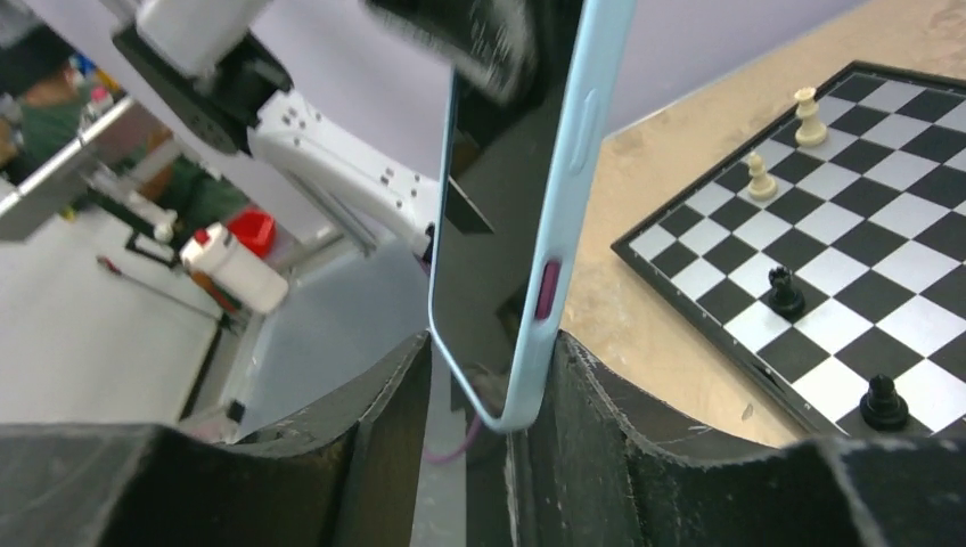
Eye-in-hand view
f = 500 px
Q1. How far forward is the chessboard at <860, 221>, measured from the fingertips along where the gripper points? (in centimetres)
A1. 22 cm.

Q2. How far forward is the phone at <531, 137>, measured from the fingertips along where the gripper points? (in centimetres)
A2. 3 cm.

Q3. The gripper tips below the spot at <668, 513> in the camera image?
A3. No.

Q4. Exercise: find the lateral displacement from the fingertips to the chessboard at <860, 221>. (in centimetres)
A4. Right by 30 cm.

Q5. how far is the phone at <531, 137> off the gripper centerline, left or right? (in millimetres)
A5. Right by 12 mm.

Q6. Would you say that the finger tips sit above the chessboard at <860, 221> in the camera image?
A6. No.

